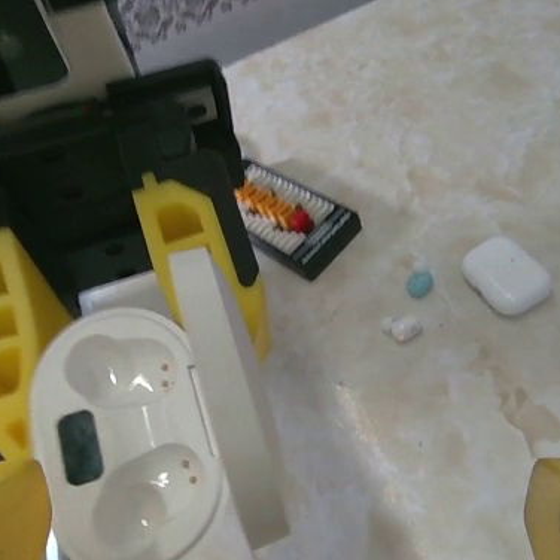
(1) To centre the closed white case @ (507, 276) by extending the frame, which side should I extend, right or left?
1. right 2. left
Solution: 1
(2) Nudging the white earbud @ (404, 329) sideways with fingers on its right side in the camera's view: toward the gripper or away from the gripper?
1. toward the gripper 2. away from the gripper
Solution: 1
(3) In the camera's view, which direction should the gripper travel to get farther from the white earbud @ (404, 329), right or left?
1. right 2. left
Solution: 2
